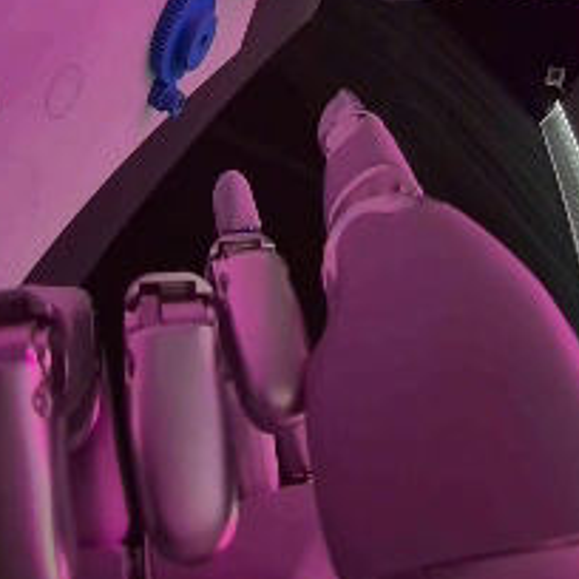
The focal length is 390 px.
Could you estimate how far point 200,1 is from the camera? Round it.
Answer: 21 centimeters.
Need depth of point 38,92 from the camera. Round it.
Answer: 14 centimeters.
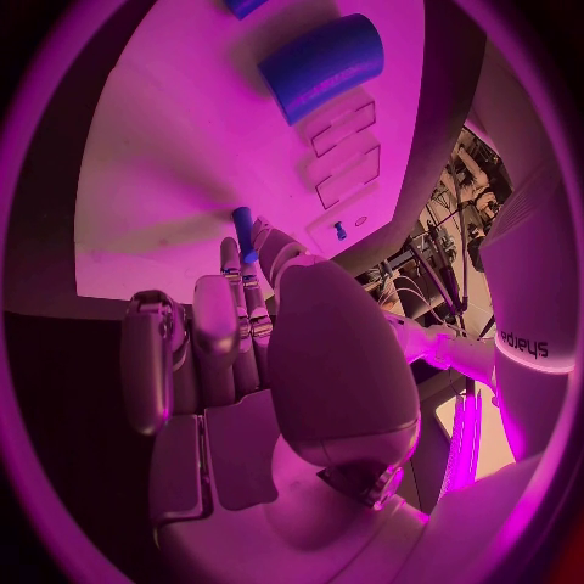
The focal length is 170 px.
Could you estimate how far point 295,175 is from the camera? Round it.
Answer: 14 centimeters.
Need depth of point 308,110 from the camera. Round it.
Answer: 6 centimeters.
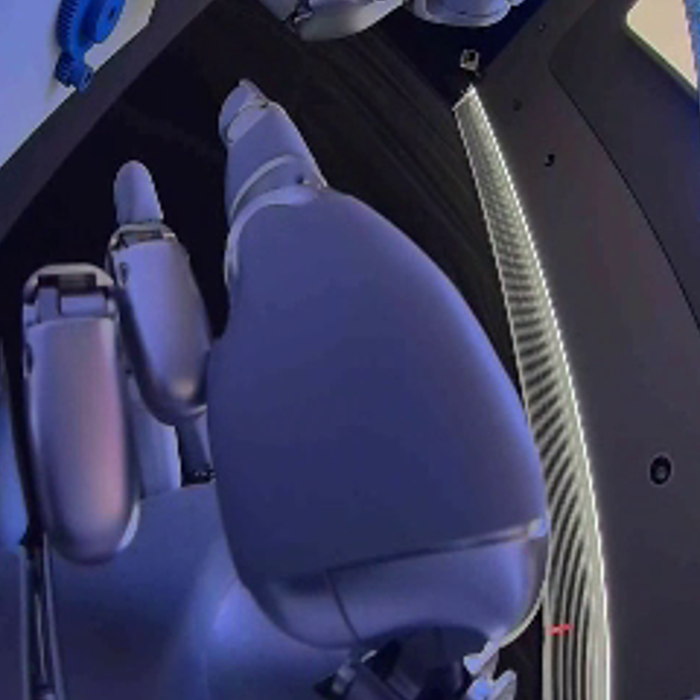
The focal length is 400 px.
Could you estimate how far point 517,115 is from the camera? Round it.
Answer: 219 centimeters.
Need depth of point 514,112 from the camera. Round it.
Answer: 222 centimeters.
